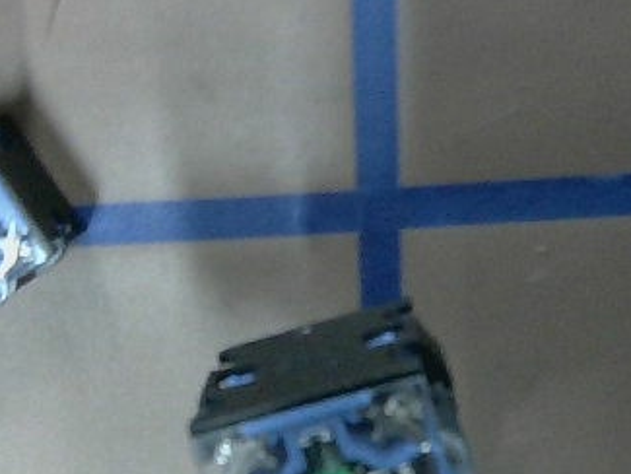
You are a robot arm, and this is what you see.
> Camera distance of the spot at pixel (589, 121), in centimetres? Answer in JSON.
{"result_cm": 21.0}
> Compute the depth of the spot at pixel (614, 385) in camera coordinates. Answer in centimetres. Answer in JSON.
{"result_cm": 22.5}
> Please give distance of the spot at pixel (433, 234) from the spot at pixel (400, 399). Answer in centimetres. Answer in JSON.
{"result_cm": 10.0}
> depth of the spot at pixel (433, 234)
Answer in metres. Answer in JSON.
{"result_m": 0.217}
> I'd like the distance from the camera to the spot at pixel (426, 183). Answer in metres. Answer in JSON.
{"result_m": 0.215}
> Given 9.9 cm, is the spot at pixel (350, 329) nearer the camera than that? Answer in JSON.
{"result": false}
